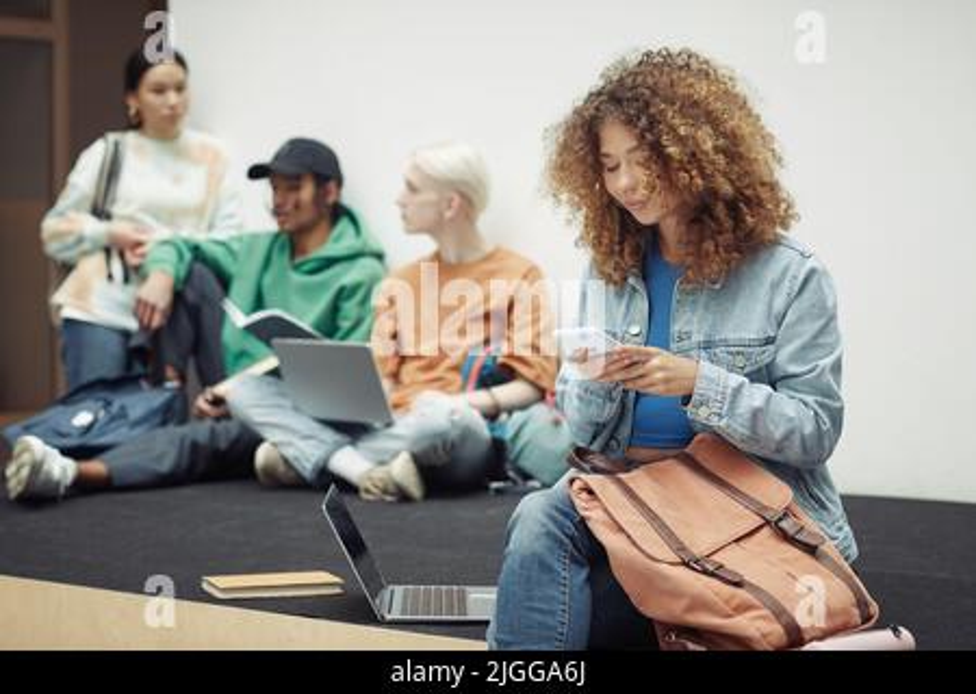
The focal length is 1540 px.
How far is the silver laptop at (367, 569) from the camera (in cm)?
229.9
